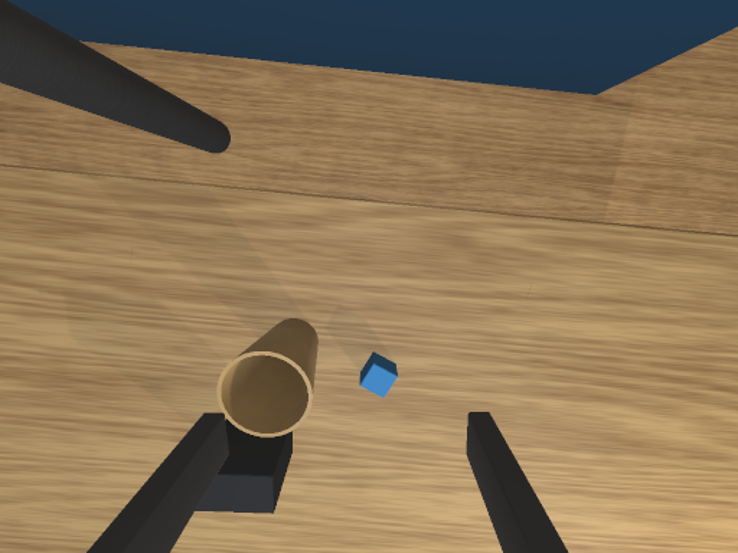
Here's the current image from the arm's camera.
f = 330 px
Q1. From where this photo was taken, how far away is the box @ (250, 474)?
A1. It's about 27.7 centimeters away.

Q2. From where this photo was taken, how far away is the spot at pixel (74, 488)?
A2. It's about 36.5 centimeters away.

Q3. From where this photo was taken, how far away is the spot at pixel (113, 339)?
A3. It's about 32.8 centimeters away.

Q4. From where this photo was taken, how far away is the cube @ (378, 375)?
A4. It's about 30.8 centimeters away.

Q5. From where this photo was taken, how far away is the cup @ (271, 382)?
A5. It's about 29.3 centimeters away.

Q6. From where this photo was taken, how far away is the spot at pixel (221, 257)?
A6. It's about 31.0 centimeters away.

